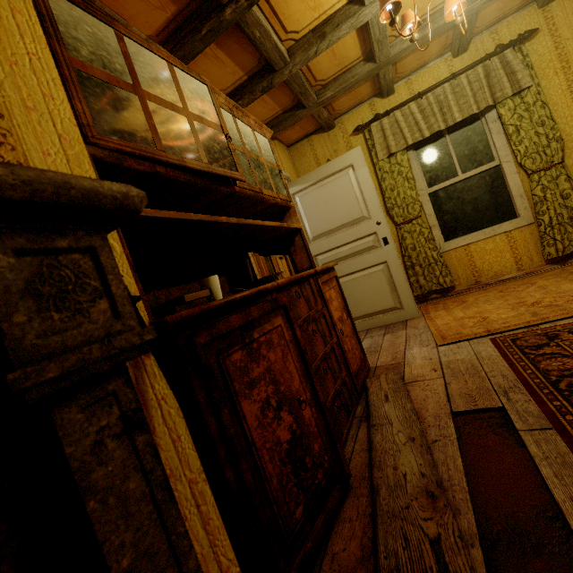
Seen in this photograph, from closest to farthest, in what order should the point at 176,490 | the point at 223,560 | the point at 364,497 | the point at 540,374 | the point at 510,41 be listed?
the point at 176,490
the point at 223,560
the point at 364,497
the point at 540,374
the point at 510,41

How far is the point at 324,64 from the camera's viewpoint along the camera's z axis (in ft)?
9.79

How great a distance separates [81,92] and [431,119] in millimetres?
3862

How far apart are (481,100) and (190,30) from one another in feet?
10.6

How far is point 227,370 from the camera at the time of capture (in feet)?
3.01

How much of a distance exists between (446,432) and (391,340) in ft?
5.31

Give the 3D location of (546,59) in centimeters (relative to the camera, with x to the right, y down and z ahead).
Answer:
(290, -253, 319)

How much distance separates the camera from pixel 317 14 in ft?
7.77

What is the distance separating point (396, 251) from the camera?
10.9 feet

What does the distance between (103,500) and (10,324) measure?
30cm

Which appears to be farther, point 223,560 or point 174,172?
point 174,172

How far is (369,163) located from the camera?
4.08 meters

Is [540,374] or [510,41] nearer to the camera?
[540,374]

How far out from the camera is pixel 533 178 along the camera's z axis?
333 cm

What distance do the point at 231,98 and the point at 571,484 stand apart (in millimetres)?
3547

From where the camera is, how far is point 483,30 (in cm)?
337

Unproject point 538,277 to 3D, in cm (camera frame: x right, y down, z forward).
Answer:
(286, -11, 325)

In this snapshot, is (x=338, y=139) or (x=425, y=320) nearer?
(x=425, y=320)

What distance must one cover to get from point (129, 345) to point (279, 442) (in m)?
0.71

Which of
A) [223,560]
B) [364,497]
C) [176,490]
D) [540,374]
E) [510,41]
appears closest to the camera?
[176,490]

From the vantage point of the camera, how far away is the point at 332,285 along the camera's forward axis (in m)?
2.26

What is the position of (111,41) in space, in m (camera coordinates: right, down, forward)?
(-0.68, -0.95, 1.11)

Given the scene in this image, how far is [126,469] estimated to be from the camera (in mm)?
487
